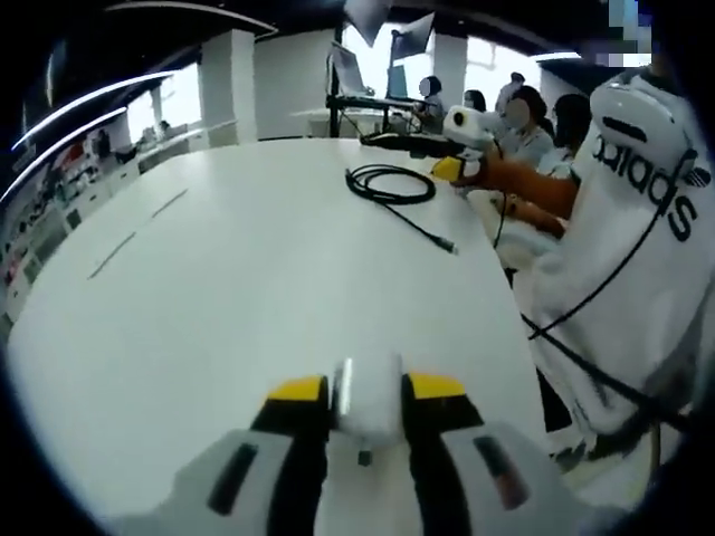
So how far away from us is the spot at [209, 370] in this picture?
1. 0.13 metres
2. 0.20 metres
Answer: 1
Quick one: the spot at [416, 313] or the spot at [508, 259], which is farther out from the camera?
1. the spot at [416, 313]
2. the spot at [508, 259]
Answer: 2
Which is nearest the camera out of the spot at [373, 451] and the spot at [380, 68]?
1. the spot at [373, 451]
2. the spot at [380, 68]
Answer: 1
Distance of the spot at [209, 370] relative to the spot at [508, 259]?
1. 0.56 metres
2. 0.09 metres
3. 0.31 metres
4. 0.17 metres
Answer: 1
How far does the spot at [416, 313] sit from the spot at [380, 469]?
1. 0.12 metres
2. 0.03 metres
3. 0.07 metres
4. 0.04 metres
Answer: 1
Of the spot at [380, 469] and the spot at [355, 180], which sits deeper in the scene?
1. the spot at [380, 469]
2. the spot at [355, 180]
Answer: 2
